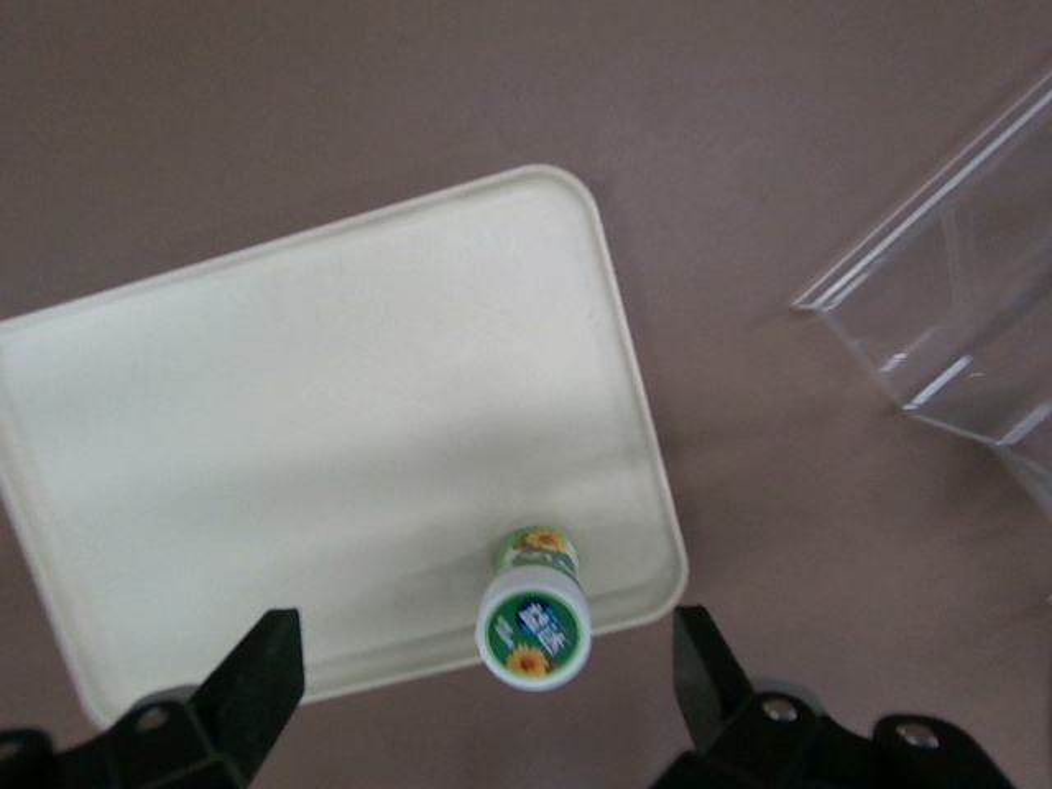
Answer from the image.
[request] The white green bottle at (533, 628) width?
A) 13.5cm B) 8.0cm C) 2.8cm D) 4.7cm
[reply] D
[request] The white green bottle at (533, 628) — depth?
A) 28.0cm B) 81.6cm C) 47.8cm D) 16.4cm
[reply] A
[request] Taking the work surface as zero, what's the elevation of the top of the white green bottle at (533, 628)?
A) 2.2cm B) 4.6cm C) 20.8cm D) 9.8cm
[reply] D
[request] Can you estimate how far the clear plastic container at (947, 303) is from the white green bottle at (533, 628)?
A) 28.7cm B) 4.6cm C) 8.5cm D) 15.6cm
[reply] A
